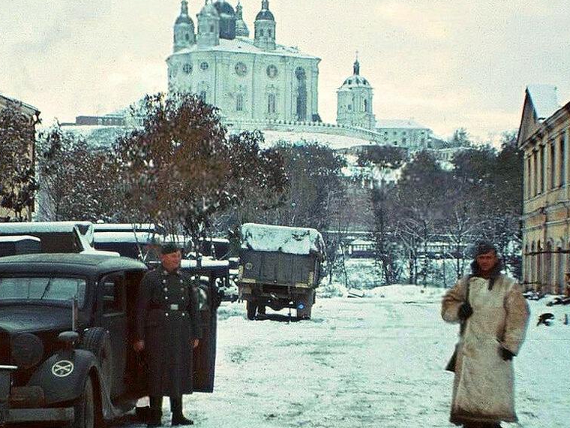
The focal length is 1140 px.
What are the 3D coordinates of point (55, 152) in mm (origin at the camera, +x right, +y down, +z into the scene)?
(-9028, -2436, 44928)

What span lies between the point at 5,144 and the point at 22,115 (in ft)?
7.91

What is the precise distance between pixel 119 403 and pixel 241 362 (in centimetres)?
810

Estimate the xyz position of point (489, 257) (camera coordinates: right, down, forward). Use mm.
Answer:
(1864, 394, 10370)

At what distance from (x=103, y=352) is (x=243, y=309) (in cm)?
3030

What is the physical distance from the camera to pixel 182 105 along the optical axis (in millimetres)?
44901

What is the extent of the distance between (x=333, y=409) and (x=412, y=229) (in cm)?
6706

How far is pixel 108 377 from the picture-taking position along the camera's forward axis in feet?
33.6

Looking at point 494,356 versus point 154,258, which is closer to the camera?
point 494,356

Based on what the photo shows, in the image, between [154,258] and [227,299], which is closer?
[154,258]

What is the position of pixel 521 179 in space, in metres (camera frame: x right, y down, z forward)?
(15.86, -2.29, 76.28)

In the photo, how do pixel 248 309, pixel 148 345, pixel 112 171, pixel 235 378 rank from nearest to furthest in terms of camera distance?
pixel 148 345
pixel 235 378
pixel 248 309
pixel 112 171

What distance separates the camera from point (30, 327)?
970 cm

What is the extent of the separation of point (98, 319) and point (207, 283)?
2.51 metres

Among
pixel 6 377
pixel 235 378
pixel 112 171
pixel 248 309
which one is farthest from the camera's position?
pixel 112 171

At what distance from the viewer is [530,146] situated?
52.2 meters

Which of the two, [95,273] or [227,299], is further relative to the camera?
[227,299]

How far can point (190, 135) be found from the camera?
4150 centimetres

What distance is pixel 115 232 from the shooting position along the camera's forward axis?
126 ft

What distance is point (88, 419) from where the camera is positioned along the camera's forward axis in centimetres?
930

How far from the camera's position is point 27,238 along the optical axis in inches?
860

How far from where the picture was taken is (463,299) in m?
10.5

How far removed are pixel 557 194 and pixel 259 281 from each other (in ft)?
48.3
